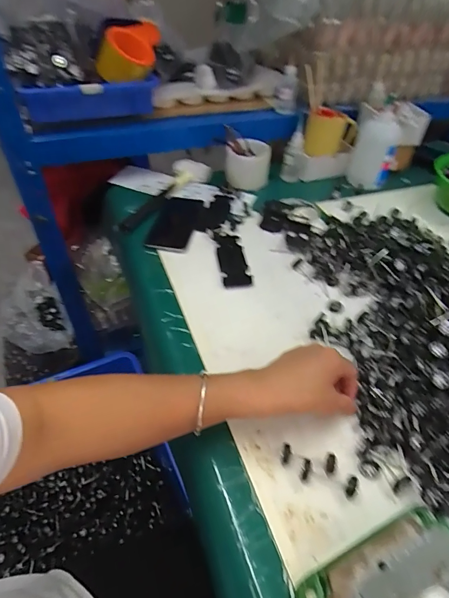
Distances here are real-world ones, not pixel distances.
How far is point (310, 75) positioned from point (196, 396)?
0.723 m

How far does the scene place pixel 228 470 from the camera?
1.190ft

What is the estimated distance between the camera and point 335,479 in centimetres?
35.4

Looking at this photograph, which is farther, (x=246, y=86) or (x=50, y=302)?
(x=50, y=302)

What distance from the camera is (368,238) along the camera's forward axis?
609 mm

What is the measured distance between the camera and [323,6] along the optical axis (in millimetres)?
710

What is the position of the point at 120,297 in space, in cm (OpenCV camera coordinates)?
(-27.7, -0.5, 96.0)

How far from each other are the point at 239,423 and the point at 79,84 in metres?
0.623

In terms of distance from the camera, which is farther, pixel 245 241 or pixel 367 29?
pixel 367 29

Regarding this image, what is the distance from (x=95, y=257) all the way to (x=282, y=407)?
678mm

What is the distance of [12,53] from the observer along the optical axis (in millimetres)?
612

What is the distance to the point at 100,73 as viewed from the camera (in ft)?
2.148

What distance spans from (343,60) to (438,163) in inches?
11.89

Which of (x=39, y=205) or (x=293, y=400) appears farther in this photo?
(x=39, y=205)

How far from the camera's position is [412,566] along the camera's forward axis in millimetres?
280

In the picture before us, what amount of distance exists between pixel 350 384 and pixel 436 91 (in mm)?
918

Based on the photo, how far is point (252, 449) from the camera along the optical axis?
0.378m

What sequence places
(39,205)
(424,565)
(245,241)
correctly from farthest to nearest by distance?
(39,205) > (245,241) > (424,565)

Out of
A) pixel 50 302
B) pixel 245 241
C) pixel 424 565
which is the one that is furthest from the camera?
pixel 50 302

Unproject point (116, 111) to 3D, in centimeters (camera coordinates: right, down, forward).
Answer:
(-20.9, -36.2, 69.7)

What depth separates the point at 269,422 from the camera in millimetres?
401

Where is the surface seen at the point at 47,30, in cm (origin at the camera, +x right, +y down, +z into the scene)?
(-32.1, -48.7, 65.4)

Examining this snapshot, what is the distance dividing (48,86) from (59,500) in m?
0.895
